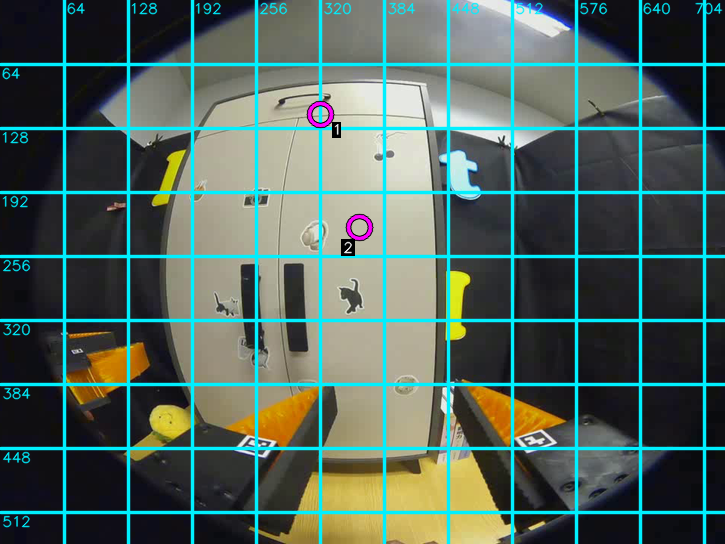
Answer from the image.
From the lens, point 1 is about 38.1 cm away.
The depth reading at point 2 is 37.7 cm.
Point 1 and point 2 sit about 28.7 cm from each other.
